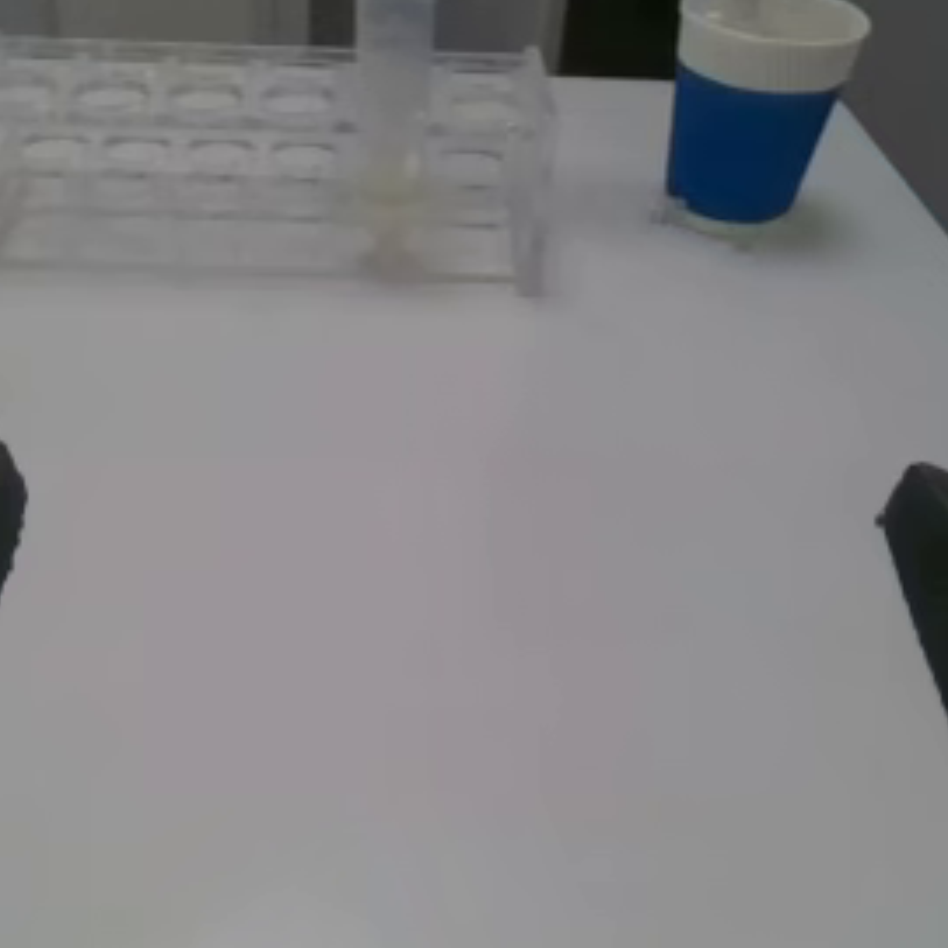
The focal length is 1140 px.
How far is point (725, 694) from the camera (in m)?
0.317
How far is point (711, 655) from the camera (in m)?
0.327
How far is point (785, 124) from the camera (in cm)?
47.5
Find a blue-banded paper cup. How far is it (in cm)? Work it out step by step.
Pixel: (767, 68)
Endpoints: (677, 101), (826, 116)
Apparent size = sqrt((826 - 677)^2 + (116 - 101)^2) = 150 px
Actual size ≈ 6.2 cm
Depth = focal length * actual size / apparent size = 1140 * 6.2 / 150 = 47.1 cm
